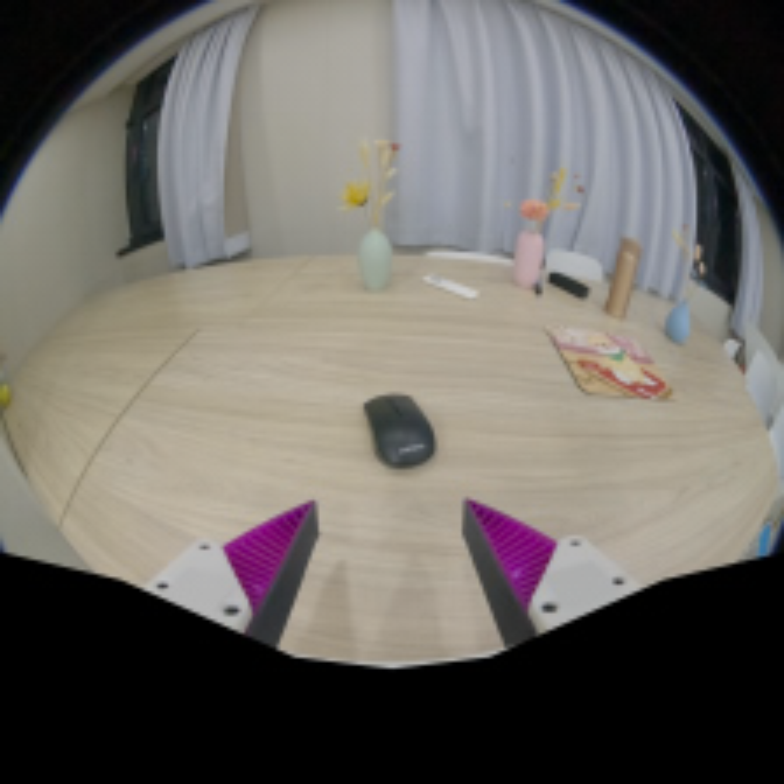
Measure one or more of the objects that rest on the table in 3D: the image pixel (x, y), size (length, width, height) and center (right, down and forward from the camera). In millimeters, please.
- black computer mouse: [400, 435], [87, 56, 33], [5, 40, 311] mm

